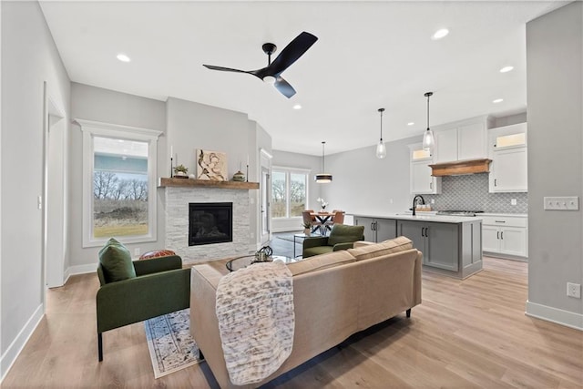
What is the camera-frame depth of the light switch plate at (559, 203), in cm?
240.4
